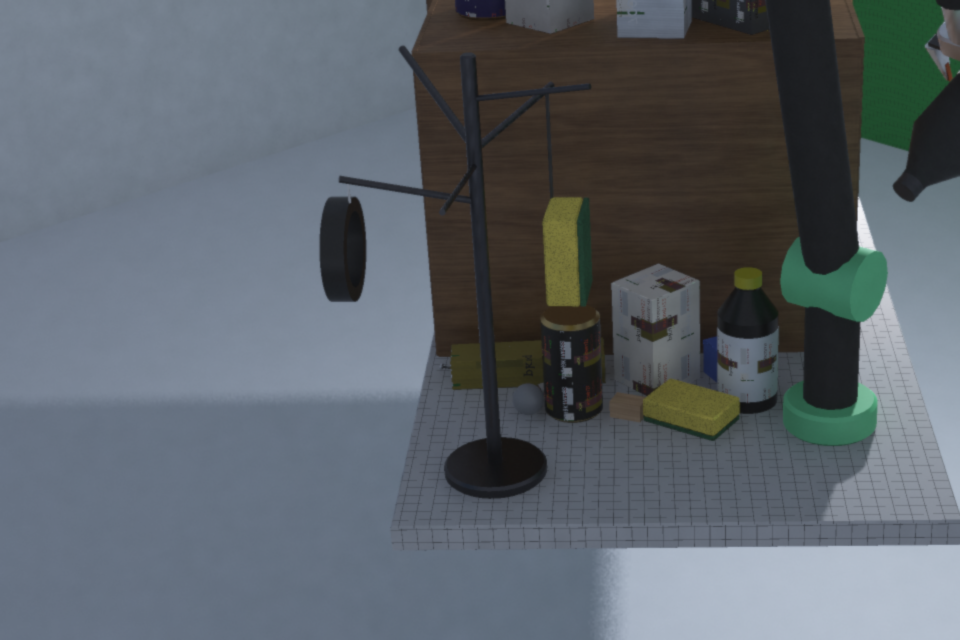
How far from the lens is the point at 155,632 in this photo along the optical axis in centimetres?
321.8

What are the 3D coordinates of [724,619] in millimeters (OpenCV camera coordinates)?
(446, 547, 3145)

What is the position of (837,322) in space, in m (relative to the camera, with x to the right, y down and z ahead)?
(0.374, 0.003, 1.802)

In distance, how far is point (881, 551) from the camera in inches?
130.23

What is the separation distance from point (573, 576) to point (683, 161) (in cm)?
150.2

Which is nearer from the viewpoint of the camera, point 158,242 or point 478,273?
point 478,273

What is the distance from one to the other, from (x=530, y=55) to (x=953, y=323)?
250.0cm

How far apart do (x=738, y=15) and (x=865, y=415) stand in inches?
18.25

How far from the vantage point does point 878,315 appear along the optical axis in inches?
83.49

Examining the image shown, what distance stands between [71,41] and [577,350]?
11.180ft

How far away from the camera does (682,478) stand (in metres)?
1.809

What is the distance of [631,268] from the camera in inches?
79.47

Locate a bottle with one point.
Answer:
(748, 344)

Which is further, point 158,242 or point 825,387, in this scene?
point 158,242

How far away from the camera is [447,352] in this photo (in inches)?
82.28

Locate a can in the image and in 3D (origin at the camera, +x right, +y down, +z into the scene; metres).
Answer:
(572, 363), at (0.102, 0.048, 1.891)

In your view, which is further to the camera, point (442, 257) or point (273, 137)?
point (273, 137)

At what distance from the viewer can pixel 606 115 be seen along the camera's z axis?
1938mm

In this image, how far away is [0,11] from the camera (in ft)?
15.641
